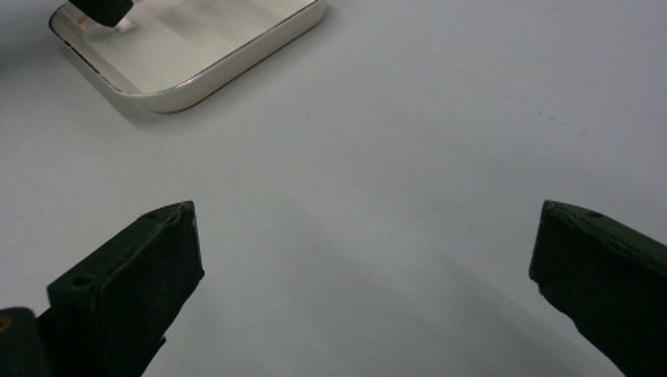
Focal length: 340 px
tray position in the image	(238, 65)
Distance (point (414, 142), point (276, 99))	7.8 centimetres.
